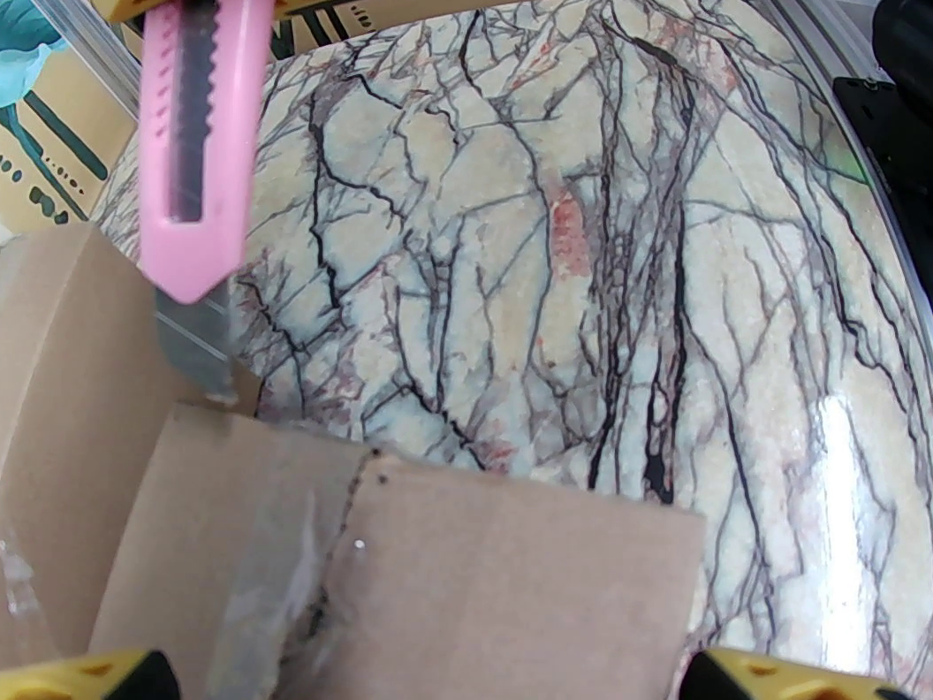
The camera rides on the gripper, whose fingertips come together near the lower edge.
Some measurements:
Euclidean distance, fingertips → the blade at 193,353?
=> ~7.5 cm
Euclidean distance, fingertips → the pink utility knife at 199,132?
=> ~10.5 cm
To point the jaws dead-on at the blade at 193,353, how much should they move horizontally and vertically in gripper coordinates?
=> left 4.2 cm and up 3.8 cm
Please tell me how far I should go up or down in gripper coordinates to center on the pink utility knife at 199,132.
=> up 8.3 cm
